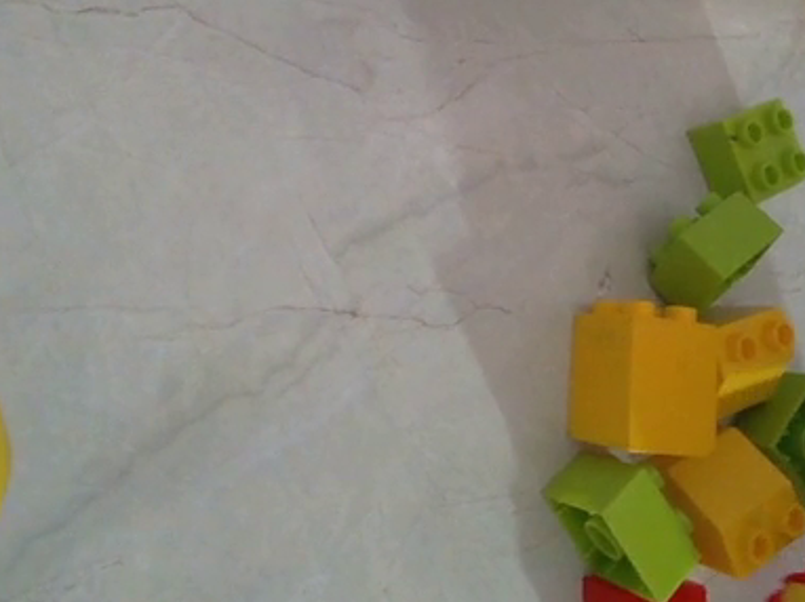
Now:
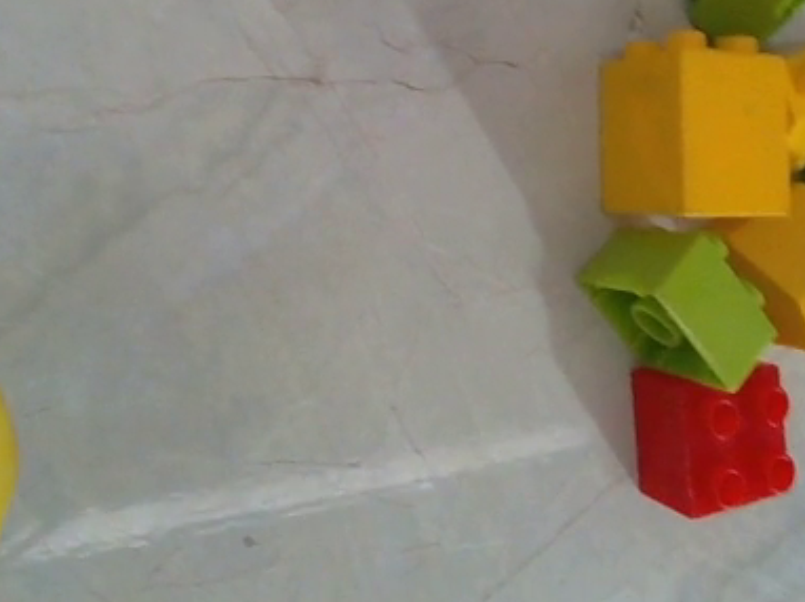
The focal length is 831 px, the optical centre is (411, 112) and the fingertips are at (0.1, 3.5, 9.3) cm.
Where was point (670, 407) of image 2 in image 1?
out of view
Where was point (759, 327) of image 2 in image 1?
[686, 550]
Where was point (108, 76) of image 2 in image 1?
[201, 299]
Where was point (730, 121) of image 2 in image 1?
[669, 376]
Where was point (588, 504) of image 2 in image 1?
out of view
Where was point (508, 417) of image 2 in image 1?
out of view
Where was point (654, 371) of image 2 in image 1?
[601, 580]
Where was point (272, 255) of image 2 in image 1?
[306, 451]
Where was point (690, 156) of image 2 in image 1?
[635, 403]
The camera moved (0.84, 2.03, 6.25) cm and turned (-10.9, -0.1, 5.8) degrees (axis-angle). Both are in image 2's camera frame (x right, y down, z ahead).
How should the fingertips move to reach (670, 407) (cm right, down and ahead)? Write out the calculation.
Match in image 1: out of view, so can't triangulate
Depth by eye ≈ 19.8 cm
Right of the camera = (x - centre x) · depth / focal length = (670 - 411) · 19.8 / 831 = 6.2 cm
Down from the camera = (y - centre y) · depth / focal length = (407 - 112) · 19.8 / 831 = 7.0 cm
Offset = (right, down, depth) - fingertips = (6.2, 7.0, 19.8) - (0.1, 3.5, 9.3) = (6.1, 3.5, 10.5) cm
Between the fingers? no
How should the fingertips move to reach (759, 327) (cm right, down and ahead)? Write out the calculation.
Match in image 1: (686, 550)
Lens distortion: small
With the camera's turn undone = (686, 550) rotated by (10.9, 0.1, -5.8) degrees = (700, 338)
Parallax in x = 700 - 759 = -59 px
Pixels from centre = 700 - 411 = 289 px
Depth = (focal length · move right - pixels from centre · move ahead) / parallax = (831 · 0.84 - 289 · 6.25) / (-59) = (698.04 - 1806.25) / (-59) = -1108.21 / (-59) = 18.8 cm
Right of the camera = (x - centre x) · depth / focal length = (759 - 411) · 18.8 / 831 = 7.9 cm
Down from the camera = (y - centre y) · depth / focal length = (327 - 112) · 18.8 / 831 = 4.9 cm
Offset = (right, down, depth) - fingertips = (7.9, 4.9, 18.8) - (0.1, 3.5, 9.3) = (7.8, 1.4, 9.5) cm
Between the fingers? no
